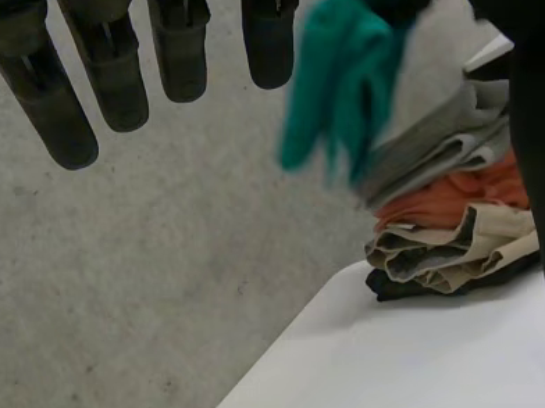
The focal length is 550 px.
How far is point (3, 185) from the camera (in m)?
0.673
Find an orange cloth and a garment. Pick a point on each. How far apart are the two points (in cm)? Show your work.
Orange cloth: pixel (435, 207), depth ~ 66.3 cm
Garment: pixel (388, 290), depth ~ 75.5 cm
Gap in the image plane ~ 11.1 cm
Depth gap = 75.5 - 66.3 = 9.2 cm
Total distance = sqrt(gap in the image plane**2 + depth gap**2) = sqrt(11.1**2 + 9.2**2) = 14.4 cm
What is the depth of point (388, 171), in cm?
67.0
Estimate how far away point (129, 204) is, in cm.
79.1
